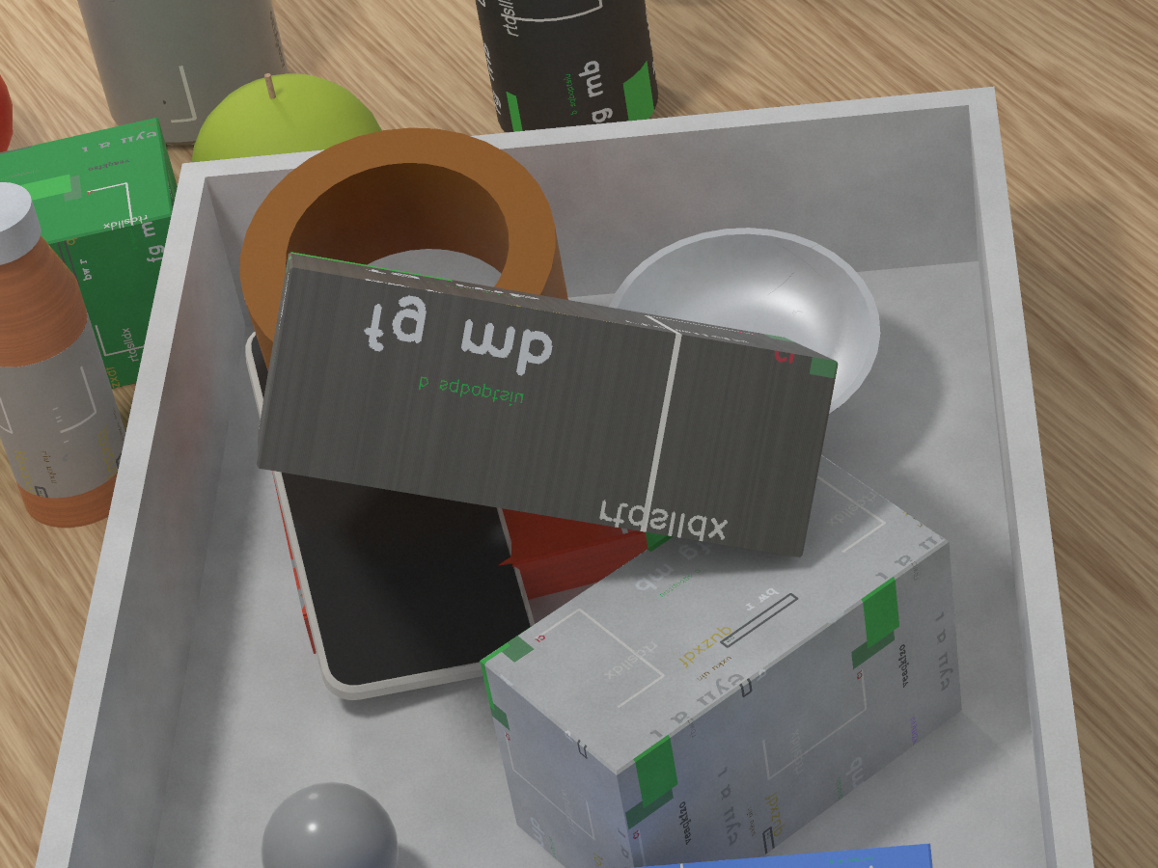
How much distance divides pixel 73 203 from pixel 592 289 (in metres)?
0.196

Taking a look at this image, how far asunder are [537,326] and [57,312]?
22.0cm

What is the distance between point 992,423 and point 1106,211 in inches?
5.08

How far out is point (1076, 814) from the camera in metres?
0.835

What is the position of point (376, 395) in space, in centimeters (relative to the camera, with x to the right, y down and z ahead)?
(-6.0, -1.1, 89.3)

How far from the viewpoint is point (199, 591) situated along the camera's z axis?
105.5cm

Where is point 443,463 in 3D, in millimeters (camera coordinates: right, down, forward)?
(-40, 9, 897)

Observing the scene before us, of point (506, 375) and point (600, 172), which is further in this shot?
point (600, 172)

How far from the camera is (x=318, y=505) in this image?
1.027m

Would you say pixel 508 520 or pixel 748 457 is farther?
pixel 508 520

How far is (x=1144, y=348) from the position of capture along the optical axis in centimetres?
108.8

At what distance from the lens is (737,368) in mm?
903

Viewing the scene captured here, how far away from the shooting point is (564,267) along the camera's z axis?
1.141m

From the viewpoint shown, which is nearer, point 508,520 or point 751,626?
point 751,626

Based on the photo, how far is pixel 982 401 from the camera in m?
1.075

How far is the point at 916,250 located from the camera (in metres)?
1.131

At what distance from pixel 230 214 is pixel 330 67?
0.184 meters
